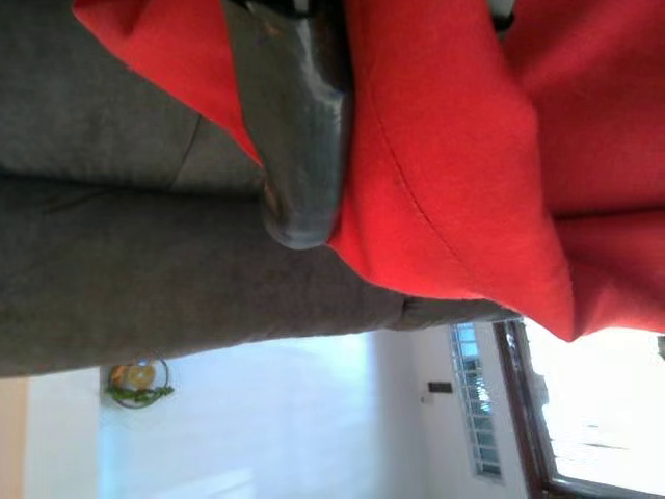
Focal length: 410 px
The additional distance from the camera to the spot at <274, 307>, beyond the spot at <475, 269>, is 544 millimeters.
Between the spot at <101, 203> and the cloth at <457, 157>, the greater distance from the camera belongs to the spot at <101, 203>.
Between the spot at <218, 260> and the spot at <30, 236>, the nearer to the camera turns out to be the spot at <30, 236>.
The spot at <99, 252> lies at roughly 476 millimeters from the camera.
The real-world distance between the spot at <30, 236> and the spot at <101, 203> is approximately 79 millimeters.
